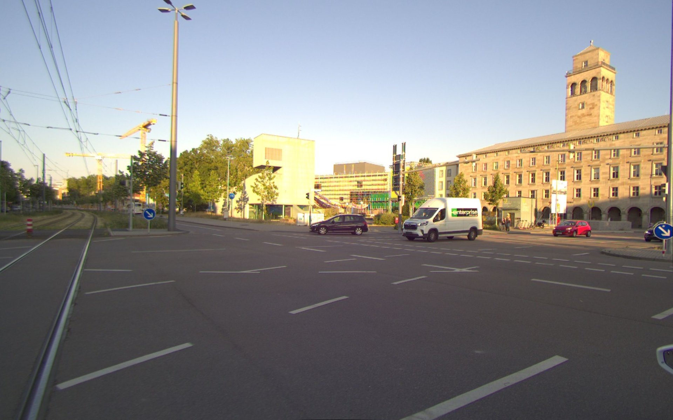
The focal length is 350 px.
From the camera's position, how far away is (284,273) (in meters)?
8.44

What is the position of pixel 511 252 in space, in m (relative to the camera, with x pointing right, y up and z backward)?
(7.41, -1.65, -14.80)

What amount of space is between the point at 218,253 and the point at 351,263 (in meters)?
4.75

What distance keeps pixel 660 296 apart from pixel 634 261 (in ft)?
23.3

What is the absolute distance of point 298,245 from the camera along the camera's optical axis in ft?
50.3

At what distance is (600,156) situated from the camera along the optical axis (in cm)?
7711

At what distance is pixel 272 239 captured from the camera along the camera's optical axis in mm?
18371

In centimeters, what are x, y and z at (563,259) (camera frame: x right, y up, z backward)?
(818, -166, -1255)

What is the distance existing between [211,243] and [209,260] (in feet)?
17.7

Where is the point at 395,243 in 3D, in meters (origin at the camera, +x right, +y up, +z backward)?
(3.01, -1.59, -18.38)

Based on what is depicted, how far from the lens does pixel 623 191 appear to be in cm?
7343

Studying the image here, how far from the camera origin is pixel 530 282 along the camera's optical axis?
806cm

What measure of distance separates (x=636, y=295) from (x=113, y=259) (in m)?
12.6

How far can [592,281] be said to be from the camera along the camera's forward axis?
8340mm

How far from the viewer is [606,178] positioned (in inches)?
2996

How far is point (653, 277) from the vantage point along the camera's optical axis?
9175mm

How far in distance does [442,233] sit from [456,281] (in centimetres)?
1405

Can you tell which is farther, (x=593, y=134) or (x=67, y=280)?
(x=593, y=134)

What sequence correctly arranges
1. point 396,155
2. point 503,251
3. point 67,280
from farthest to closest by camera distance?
point 396,155 > point 503,251 > point 67,280

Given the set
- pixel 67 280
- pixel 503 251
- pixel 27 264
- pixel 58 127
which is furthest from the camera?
pixel 58 127

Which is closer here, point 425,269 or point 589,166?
point 425,269

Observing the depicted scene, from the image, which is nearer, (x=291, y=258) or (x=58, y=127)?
(x=291, y=258)

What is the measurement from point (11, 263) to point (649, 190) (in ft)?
308
